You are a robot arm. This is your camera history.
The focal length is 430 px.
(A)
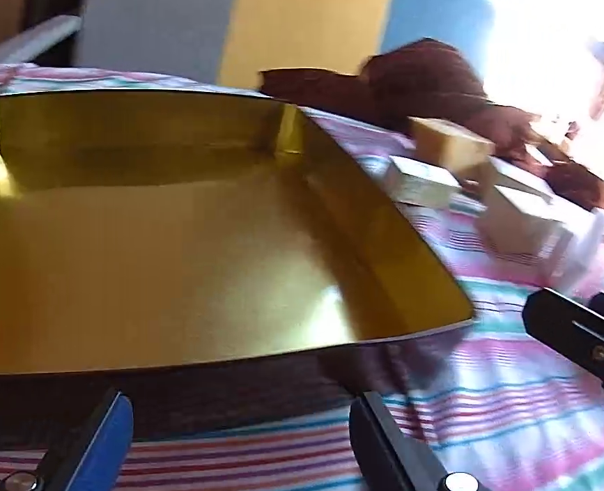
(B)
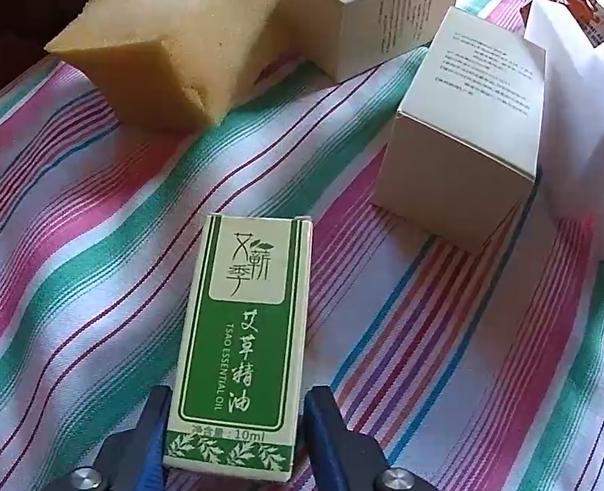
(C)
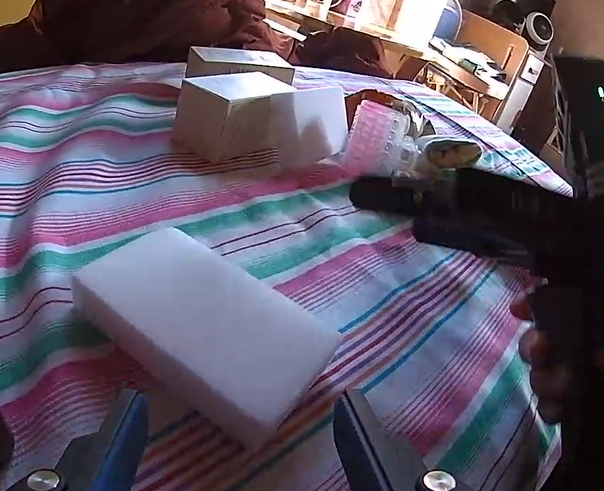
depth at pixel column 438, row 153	0.36 m
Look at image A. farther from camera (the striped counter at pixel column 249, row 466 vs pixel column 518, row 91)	Pixel column 518, row 91
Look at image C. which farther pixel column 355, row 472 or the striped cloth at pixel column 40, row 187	The striped cloth at pixel column 40, row 187
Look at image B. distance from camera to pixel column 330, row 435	0.09 m
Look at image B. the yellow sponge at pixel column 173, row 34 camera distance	0.13 m
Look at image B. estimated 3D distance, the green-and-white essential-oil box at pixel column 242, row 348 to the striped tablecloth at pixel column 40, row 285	0.09 m
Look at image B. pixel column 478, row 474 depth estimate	0.12 m
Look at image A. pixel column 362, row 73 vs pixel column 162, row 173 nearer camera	Pixel column 162, row 173
